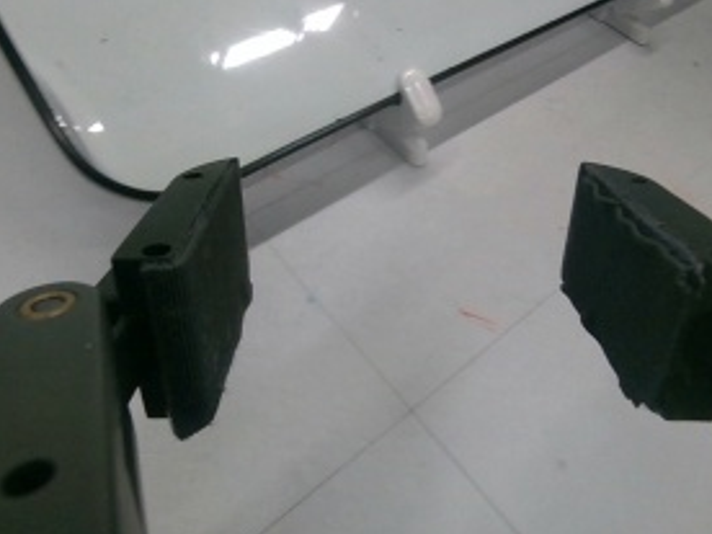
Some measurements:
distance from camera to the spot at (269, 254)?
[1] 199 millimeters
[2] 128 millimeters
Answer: 1
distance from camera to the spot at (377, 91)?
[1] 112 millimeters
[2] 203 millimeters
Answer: 2
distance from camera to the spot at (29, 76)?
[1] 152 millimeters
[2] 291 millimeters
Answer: 1
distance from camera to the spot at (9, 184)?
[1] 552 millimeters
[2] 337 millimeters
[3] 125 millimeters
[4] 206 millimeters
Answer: 4
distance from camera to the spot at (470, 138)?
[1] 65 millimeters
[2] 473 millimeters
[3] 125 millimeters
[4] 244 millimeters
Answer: 4
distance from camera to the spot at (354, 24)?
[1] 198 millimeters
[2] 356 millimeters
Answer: 1
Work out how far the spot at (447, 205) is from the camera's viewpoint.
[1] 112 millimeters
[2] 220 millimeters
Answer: 2
